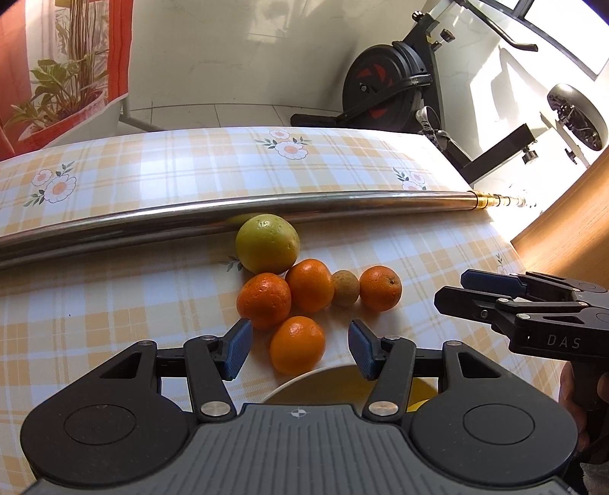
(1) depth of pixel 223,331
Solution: The depth is 7.4 inches.
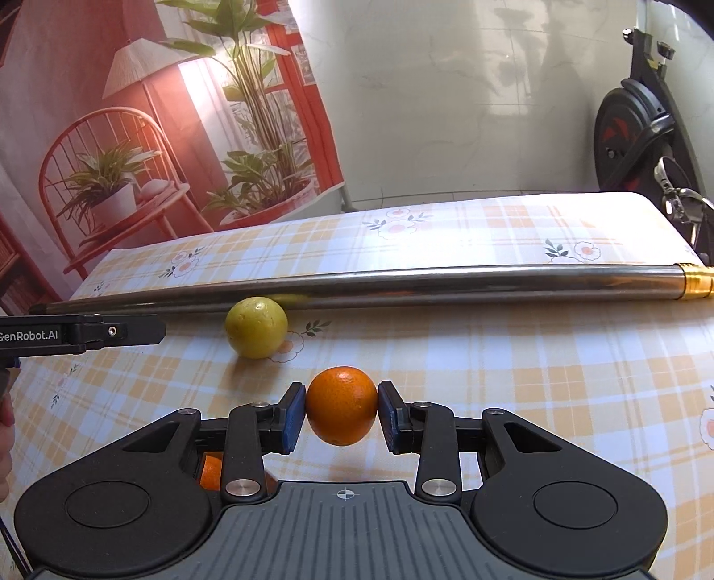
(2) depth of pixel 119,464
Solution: The depth is 2.2 inches.
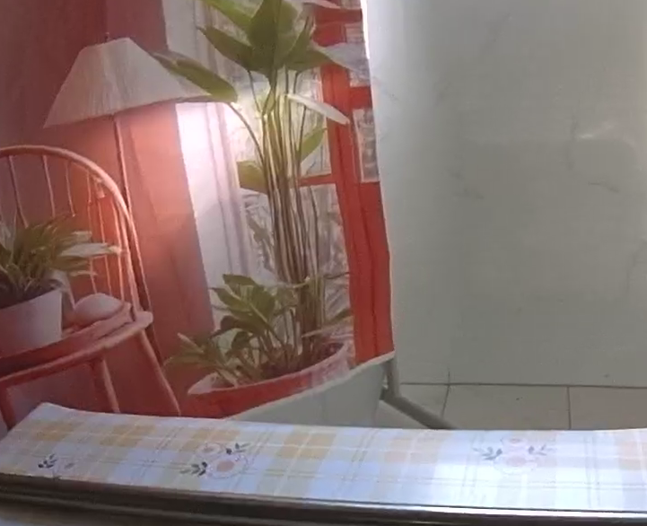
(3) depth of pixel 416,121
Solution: The depth is 56.4 inches.
